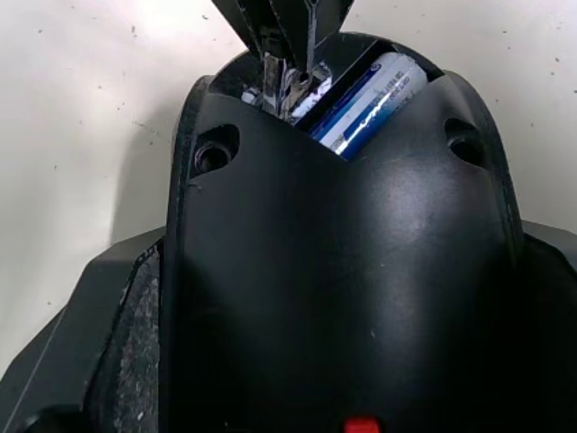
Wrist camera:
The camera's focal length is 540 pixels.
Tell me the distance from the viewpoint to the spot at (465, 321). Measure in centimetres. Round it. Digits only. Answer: 8
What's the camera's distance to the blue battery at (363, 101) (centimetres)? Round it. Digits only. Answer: 10
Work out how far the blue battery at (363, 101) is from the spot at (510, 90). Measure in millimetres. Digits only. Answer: 43
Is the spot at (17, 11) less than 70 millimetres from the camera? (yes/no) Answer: No.
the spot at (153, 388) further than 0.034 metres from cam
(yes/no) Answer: Yes.
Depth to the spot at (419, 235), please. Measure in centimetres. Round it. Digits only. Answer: 8
